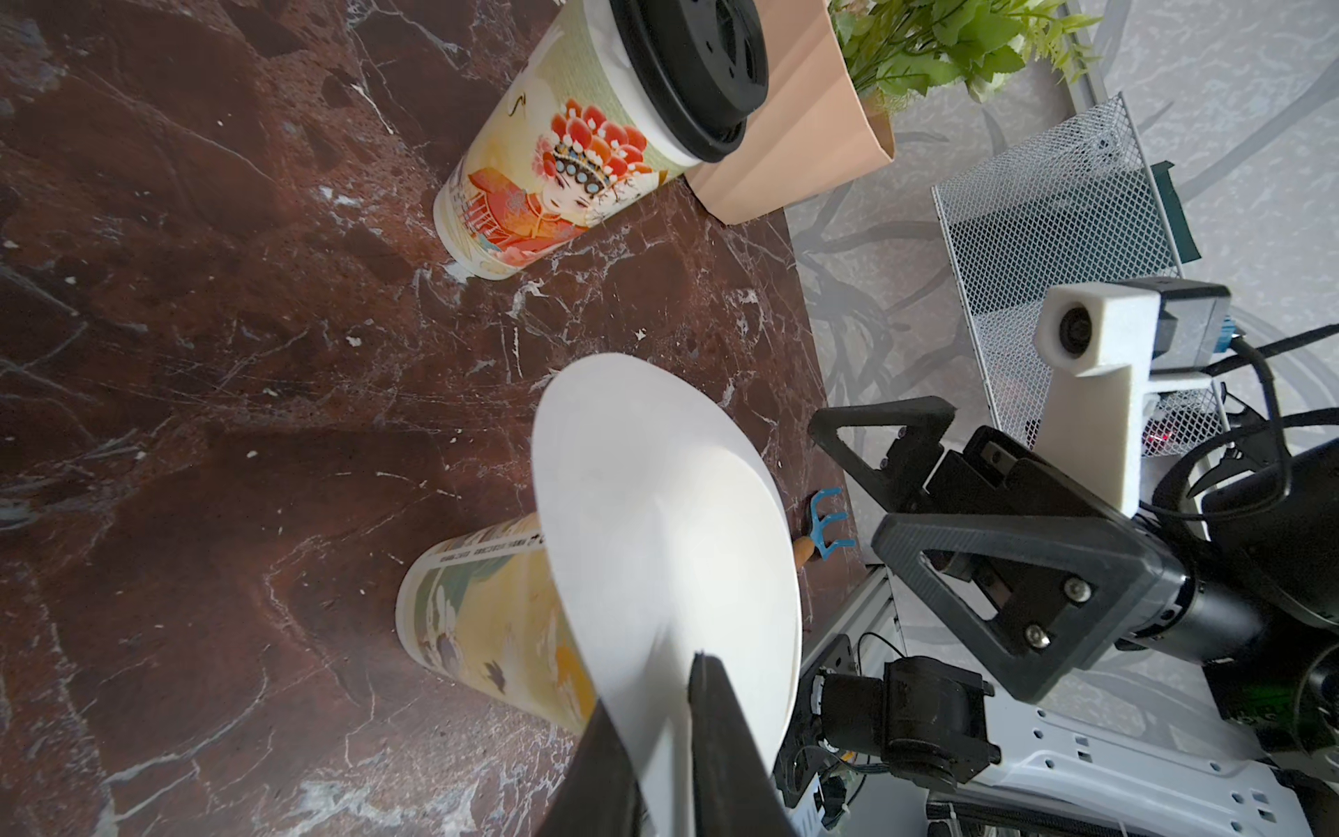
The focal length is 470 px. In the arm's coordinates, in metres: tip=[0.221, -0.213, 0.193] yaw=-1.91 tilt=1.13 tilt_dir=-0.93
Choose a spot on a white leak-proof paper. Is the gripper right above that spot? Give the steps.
White leak-proof paper: at (634, 594)
Going straight down, the gripper lands at: (344, 649)
Error right in the image ≈ -0.015 m (as if seen from straight overhead; perspective puts the point's pixel right of the landing spot)
Error up in the image ≈ 0.015 m
Image right, in the arm's axes = (cos(yaw), sin(yaw)) = (cos(-1.91), sin(-1.91)) = (-0.333, -0.943)
Image up, in the arm's axes = (-sin(yaw), cos(yaw)) = (0.943, -0.333)
Move = error right × image right + error up × image up = -0.015 × (-0.333, -0.943) + 0.015 × (0.943, -0.333) = (0.019, 0.009) m
Target = tip + move = (0.221, -0.213) + (0.019, 0.009) = (0.240, -0.204) m
Length of the move = √(0.019² + 0.009²) = 0.021 m
Lined up (within 0.02 m)? 0.021 ≥ 0.02, so no
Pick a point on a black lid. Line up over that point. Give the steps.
Black lid: at (694, 47)
Going straight down, the gripper lands at: (344, 649)
Error right in the image ≈ 0.009 m
Error up in the image ≈ 0.189 m
Image right, in the arm's axes = (cos(yaw), sin(yaw)) = (cos(-1.91), sin(-1.91)) = (-0.333, -0.943)
Image up, in the arm's axes = (-sin(yaw), cos(yaw)) = (0.943, -0.333)
Move = error right × image right + error up × image up = 0.009 × (-0.333, -0.943) + 0.189 × (0.943, -0.333) = (0.175, -0.071) m
Target = tip + move = (0.221, -0.213) + (0.175, -0.071) = (0.396, -0.284) m
Length of the move = √(0.175² + (-0.071)²) = 0.189 m
Lined up before the move (within 0.02 m)? 0.189 ≥ 0.02, so no
